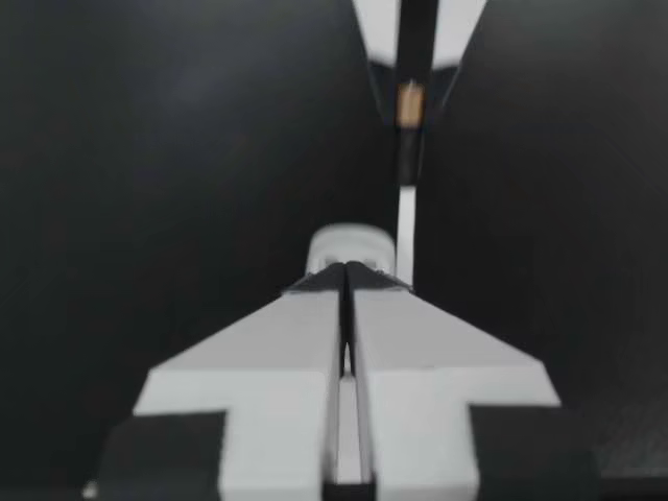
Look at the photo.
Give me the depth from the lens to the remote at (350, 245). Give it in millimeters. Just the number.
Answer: 361
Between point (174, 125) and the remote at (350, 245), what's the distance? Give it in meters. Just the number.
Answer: 0.145
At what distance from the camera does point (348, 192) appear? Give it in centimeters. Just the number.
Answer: 39.4
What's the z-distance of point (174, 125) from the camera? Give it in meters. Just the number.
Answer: 0.418
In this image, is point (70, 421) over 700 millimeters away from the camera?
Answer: Nope
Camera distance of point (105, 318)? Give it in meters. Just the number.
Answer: 0.352
